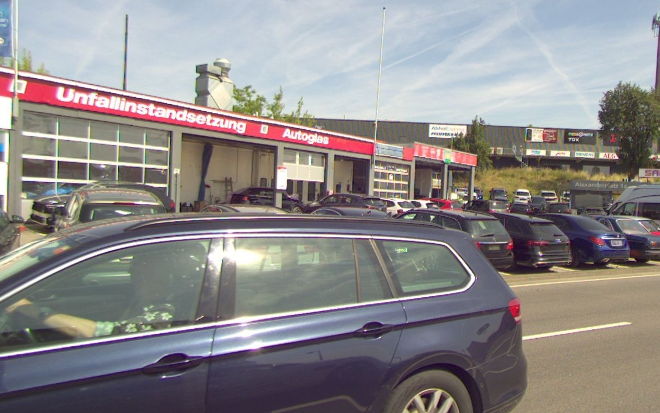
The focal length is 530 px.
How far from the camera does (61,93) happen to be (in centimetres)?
1816

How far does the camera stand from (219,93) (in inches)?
1531

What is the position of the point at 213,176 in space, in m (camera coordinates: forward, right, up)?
(30.46, -6.47, 1.60)

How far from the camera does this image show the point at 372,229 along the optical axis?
2980 millimetres

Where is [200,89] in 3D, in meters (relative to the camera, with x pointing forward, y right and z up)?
(38.32, -9.00, 7.87)

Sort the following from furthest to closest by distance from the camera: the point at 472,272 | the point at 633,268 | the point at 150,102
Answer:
1. the point at 150,102
2. the point at 633,268
3. the point at 472,272

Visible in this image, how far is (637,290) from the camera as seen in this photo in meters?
9.85

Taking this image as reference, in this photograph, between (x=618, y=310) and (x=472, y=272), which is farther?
(x=618, y=310)

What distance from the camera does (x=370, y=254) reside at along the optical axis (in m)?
2.79

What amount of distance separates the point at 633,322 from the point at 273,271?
580 cm

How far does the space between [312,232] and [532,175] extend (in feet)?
251

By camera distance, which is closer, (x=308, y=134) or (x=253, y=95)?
(x=308, y=134)

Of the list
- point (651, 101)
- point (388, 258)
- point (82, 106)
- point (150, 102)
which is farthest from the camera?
point (651, 101)

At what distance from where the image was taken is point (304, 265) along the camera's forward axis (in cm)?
310

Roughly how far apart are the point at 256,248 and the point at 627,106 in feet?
233

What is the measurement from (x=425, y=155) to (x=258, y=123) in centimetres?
1568

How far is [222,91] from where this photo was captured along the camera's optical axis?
3903cm

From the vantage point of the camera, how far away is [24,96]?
57.1 feet

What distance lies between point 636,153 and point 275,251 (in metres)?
74.1

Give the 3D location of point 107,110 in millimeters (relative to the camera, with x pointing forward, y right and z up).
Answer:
(19390, -7792, 3220)

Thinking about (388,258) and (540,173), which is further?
(540,173)

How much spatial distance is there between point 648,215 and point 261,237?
71.2 ft

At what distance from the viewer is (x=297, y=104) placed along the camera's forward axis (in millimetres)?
56820
